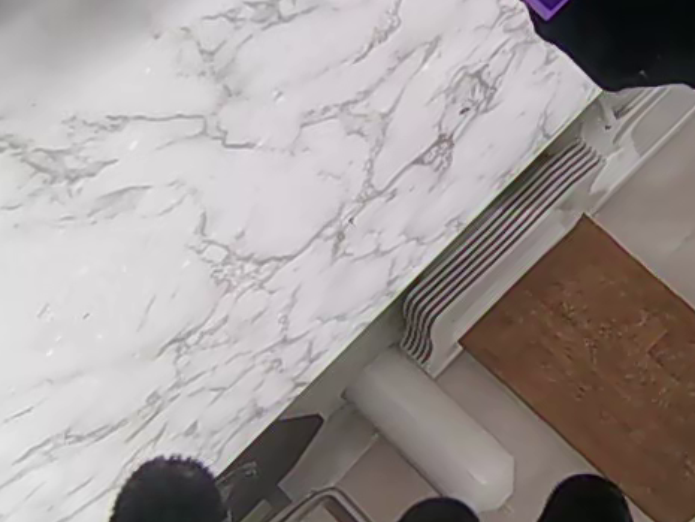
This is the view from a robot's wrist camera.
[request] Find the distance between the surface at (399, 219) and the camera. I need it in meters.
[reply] 0.49 meters
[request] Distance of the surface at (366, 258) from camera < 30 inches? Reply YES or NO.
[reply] YES
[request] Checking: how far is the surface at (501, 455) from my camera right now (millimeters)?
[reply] 719 millimeters
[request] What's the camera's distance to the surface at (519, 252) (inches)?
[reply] 28 inches
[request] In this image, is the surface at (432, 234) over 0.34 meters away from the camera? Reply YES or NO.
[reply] YES
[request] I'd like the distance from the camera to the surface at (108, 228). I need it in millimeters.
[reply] 273 millimeters
